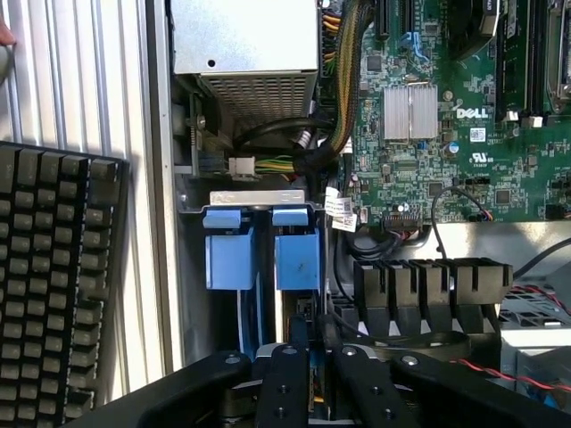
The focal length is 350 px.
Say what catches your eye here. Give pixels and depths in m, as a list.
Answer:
- black keyboard (53, 285): 0.301 m
- disk (297, 263): 0.167 m

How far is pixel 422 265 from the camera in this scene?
0.243 metres

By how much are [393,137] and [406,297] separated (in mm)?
133

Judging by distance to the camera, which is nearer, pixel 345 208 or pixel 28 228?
pixel 345 208

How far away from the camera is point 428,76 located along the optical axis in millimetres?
293

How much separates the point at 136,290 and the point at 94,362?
0.231ft

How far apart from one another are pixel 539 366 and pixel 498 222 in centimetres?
14.4

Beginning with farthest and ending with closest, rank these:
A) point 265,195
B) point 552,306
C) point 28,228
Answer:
1. point 28,228
2. point 552,306
3. point 265,195

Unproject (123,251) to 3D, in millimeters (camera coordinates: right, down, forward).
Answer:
(-153, 32, 332)

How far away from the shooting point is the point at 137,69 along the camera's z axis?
0.320 meters

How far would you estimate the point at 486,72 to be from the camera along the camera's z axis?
0.293 m

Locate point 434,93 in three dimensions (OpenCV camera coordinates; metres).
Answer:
(0.123, -0.103, 0.288)

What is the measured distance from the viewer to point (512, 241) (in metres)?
0.315

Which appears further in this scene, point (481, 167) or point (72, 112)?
point (72, 112)

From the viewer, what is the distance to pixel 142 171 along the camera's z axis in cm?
32.7

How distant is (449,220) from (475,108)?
0.098 metres

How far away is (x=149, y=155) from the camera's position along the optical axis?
32.6 centimetres

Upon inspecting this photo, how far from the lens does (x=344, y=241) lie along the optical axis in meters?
0.308
